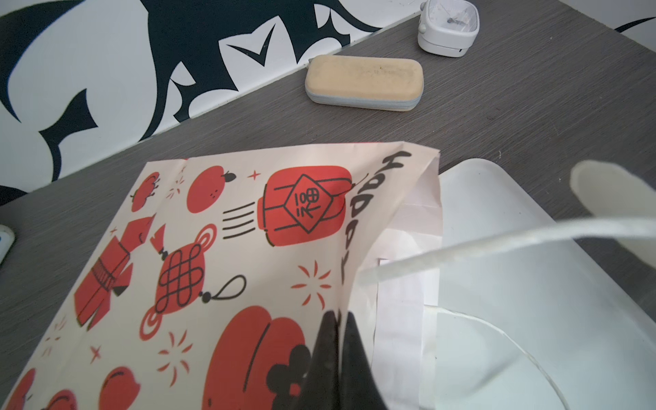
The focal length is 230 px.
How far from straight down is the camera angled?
Approx. 24°.
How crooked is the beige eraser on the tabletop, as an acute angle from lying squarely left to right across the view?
Approx. 13°.
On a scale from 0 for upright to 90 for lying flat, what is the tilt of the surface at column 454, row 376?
Approx. 89°.
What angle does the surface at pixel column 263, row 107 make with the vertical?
Approx. 90°.
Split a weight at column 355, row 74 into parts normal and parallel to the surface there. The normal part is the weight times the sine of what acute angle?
Approx. 78°.
